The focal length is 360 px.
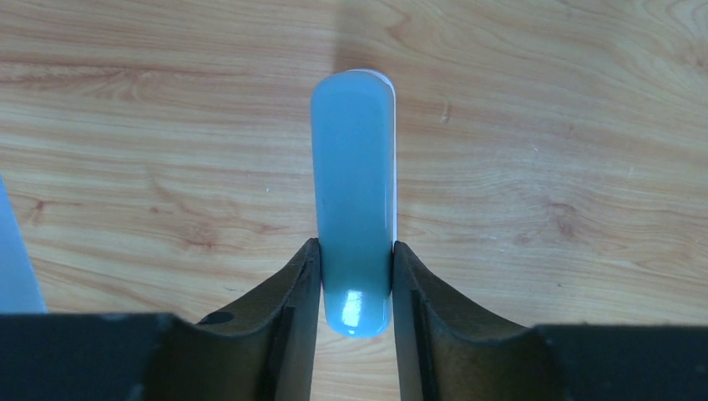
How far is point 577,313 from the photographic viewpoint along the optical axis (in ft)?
0.611

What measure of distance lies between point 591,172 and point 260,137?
0.484 ft

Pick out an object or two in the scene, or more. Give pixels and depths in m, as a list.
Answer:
- stapler (352, 167): 0.120 m

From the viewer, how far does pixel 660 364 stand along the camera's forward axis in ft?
0.104

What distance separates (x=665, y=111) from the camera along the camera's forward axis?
0.467 feet

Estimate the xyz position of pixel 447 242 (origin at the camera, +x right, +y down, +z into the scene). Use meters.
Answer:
(0.043, 0.019, 0.177)

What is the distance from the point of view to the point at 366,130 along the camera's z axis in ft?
0.383

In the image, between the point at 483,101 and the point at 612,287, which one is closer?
the point at 483,101

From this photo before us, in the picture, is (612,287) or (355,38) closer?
(355,38)

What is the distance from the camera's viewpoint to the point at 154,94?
0.536ft

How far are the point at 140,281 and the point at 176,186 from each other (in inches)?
2.84

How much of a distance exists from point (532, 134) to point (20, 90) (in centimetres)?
23.6

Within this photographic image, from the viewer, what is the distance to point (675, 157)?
5.86 inches

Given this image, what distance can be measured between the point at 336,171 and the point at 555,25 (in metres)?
0.100

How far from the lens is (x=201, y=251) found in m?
0.197

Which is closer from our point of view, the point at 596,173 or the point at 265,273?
the point at 596,173

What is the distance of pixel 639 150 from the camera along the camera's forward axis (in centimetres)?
15.0

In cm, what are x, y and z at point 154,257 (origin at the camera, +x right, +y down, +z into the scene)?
(-11.6, 3.0, 20.2)
